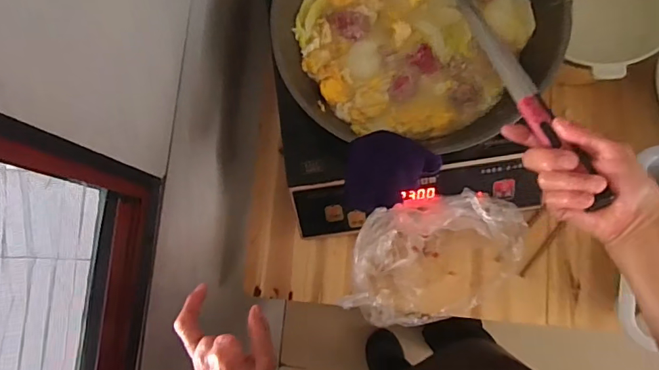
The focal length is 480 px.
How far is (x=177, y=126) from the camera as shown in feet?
1.798

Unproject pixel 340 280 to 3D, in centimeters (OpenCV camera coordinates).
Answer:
(1.5, 14.0, 69.6)

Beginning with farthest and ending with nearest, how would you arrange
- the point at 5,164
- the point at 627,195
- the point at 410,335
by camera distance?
1. the point at 410,335
2. the point at 627,195
3. the point at 5,164

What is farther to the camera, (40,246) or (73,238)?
(73,238)

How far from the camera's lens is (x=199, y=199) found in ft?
2.020

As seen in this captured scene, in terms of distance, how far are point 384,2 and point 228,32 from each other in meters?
0.229

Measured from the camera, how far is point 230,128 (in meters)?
0.744

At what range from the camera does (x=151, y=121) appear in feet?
1.618

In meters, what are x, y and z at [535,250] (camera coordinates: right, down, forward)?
(0.283, 0.091, 0.664)

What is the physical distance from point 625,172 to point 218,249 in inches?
20.75

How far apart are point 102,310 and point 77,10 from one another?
0.264 metres

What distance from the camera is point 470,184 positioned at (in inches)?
24.99

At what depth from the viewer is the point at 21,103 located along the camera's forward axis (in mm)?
312

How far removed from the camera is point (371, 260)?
2.029ft

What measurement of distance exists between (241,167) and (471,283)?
39.3cm

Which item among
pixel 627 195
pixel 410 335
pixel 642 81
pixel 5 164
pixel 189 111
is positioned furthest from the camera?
pixel 410 335

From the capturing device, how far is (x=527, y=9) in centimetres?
58.8

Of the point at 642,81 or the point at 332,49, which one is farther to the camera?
the point at 642,81

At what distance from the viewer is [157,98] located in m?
0.501

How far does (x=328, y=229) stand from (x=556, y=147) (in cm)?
32.8

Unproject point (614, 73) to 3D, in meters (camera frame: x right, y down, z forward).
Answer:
(0.355, -0.138, 0.610)

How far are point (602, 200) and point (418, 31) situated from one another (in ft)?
1.031

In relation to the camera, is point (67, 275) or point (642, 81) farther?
point (642, 81)
